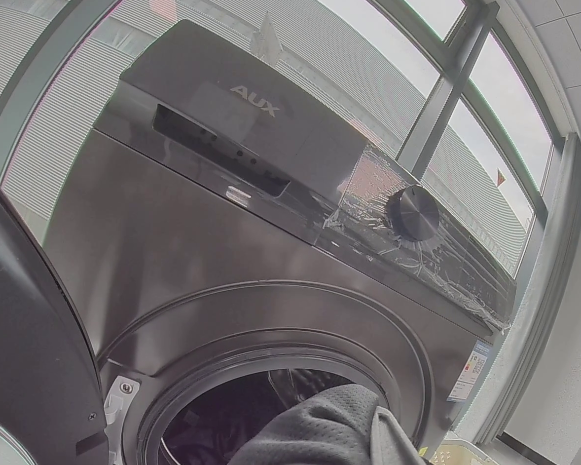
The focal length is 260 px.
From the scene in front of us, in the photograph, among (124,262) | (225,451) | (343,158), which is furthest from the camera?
(225,451)

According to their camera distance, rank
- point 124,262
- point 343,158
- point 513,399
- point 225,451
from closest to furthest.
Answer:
1. point 124,262
2. point 343,158
3. point 225,451
4. point 513,399

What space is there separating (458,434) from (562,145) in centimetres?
272.4

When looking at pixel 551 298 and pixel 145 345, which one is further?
pixel 551 298

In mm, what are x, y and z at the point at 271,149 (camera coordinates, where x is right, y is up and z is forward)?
(-17, 66, 207)

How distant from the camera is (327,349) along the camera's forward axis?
0.243m

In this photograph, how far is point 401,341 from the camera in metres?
0.262

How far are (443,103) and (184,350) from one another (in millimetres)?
1390

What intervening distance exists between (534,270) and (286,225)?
2108 millimetres

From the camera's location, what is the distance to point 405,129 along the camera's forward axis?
3.869 feet

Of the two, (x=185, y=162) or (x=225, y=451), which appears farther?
(x=225, y=451)

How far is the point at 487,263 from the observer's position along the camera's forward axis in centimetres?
29.3

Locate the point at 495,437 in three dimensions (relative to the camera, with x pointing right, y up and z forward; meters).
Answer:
(1.677, -1.756, 1.261)

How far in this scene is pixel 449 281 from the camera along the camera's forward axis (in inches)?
10.18

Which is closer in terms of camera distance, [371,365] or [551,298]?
[371,365]

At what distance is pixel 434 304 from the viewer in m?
0.263

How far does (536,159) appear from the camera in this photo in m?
1.486

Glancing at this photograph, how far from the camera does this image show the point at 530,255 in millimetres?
1441

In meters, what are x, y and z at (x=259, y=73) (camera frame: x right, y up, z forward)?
(-0.033, 0.138, 0.213)

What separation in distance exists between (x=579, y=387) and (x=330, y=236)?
2.530 metres

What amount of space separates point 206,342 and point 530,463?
2.602 metres

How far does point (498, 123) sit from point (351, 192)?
1781 millimetres

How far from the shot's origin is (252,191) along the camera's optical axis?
0.701ft
